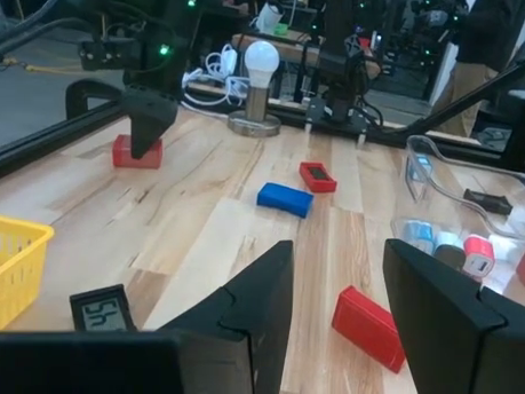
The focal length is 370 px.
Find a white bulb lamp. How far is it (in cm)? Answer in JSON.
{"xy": [251, 123], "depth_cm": 66.7}
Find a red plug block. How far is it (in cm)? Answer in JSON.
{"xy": [122, 160], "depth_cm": 46.3}
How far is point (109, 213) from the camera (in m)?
0.377
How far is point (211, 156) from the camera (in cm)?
55.2
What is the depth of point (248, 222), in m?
0.412
